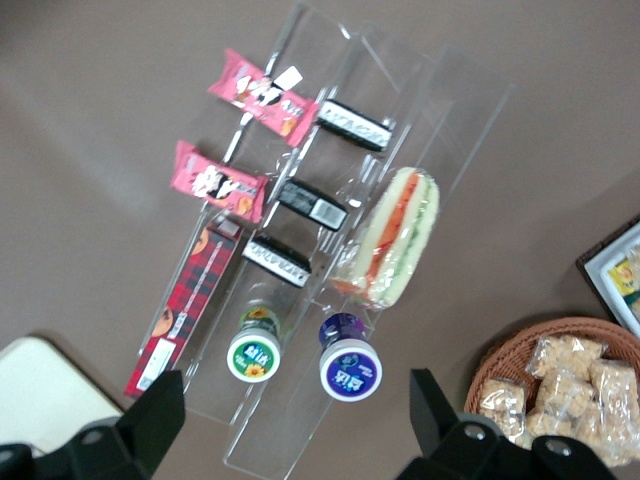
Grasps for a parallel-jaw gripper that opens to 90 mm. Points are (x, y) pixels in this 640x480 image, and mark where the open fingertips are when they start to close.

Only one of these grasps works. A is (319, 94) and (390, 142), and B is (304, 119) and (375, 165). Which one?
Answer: A

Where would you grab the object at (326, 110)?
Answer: [[339, 150], [360, 105]]

